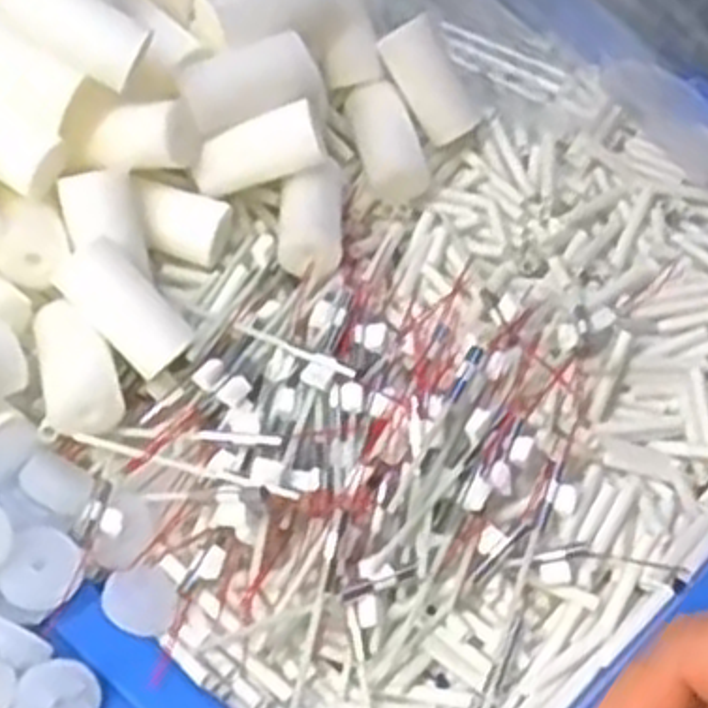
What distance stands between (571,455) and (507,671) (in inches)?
2.71

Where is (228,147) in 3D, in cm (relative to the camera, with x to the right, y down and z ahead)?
(-3.8, -6.3, 39.3)

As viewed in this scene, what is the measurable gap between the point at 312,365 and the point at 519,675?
109 mm

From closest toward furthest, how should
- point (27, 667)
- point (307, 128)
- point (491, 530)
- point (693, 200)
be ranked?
point (27, 667) < point (491, 530) < point (307, 128) < point (693, 200)

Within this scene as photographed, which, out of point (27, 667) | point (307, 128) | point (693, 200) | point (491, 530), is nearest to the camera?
point (27, 667)

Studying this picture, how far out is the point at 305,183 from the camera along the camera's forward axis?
0.401 m

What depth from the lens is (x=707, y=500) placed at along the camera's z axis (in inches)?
14.77

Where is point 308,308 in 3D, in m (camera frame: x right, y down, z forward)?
(-0.014, -0.014, 0.391)

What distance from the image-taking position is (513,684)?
0.352 m

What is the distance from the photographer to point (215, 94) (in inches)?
15.31

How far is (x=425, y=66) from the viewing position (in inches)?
16.82

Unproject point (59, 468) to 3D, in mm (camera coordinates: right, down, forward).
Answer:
(-82, 32, 358)

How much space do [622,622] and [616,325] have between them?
0.094 metres

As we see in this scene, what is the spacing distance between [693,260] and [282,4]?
15.8cm

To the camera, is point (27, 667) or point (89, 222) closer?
point (27, 667)

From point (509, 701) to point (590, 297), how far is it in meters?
0.134

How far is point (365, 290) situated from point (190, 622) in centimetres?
12.1

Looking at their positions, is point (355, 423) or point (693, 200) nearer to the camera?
point (355, 423)

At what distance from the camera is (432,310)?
402 millimetres

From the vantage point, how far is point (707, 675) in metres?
0.246

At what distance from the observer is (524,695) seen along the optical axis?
34.9 cm

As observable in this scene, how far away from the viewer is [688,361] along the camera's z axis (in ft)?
1.293

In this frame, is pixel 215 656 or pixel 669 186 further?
pixel 669 186
